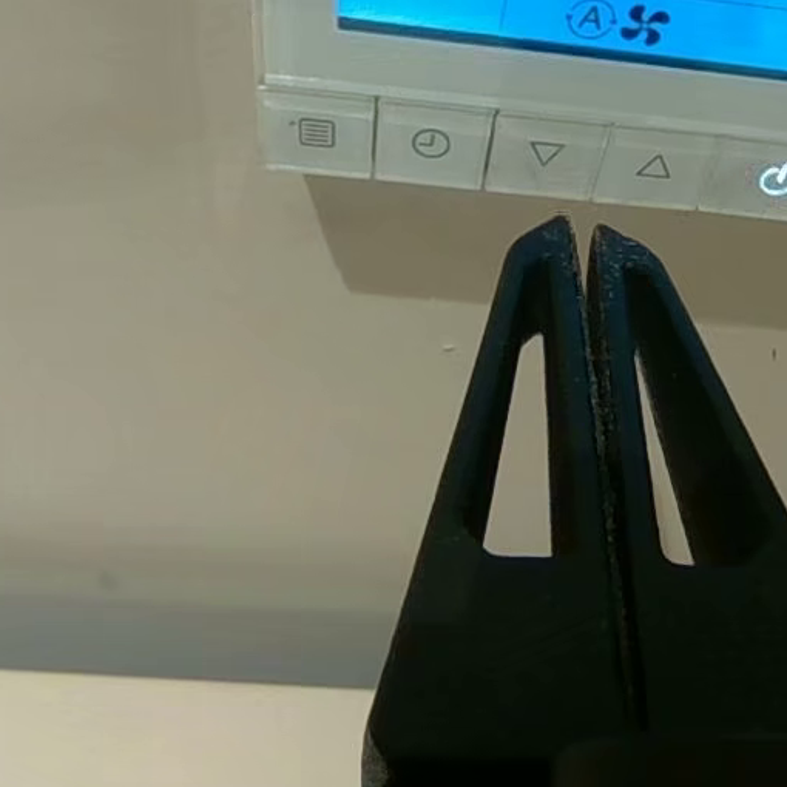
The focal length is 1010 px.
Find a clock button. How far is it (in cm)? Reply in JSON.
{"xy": [432, 144], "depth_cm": 14.4}
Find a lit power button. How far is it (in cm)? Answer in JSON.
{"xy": [776, 181], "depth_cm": 14.8}
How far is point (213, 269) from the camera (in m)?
0.188
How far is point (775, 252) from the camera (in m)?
0.184
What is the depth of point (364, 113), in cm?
14.0
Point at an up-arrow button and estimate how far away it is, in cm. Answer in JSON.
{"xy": [653, 168], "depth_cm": 14.7}
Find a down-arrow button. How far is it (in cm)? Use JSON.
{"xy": [545, 156], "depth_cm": 14.5}
